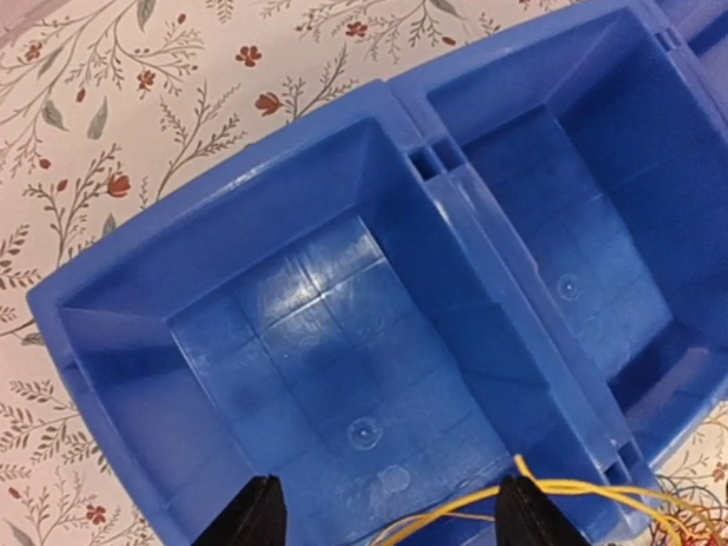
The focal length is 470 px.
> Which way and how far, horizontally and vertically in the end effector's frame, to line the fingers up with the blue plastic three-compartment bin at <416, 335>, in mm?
right 14; down 61
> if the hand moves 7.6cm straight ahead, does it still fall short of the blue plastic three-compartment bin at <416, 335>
yes
